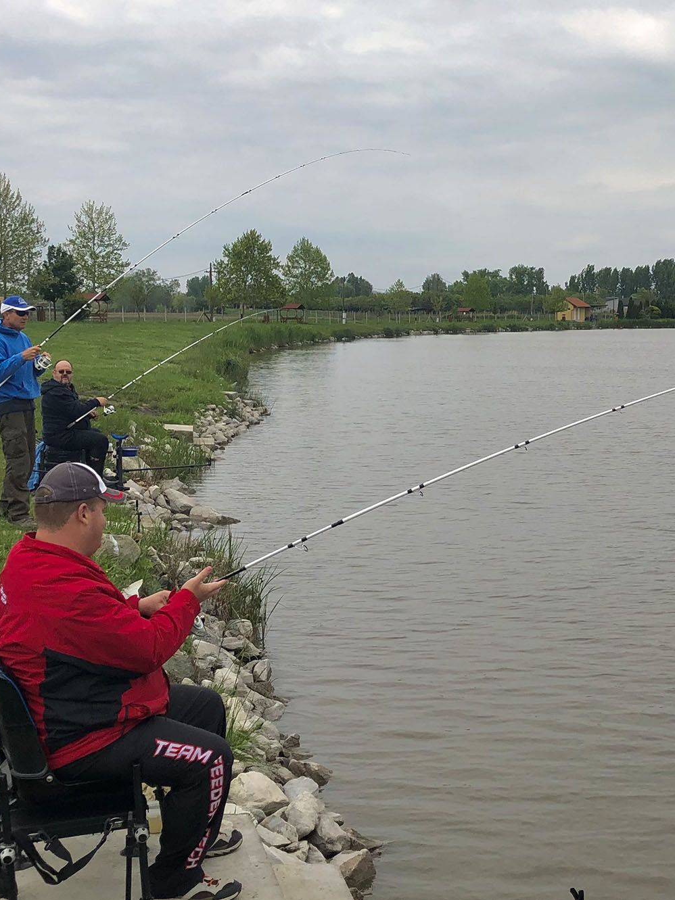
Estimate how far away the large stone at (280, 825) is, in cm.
622.7
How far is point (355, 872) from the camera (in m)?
6.367
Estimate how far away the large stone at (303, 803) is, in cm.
652.7
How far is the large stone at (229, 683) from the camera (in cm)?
864.1
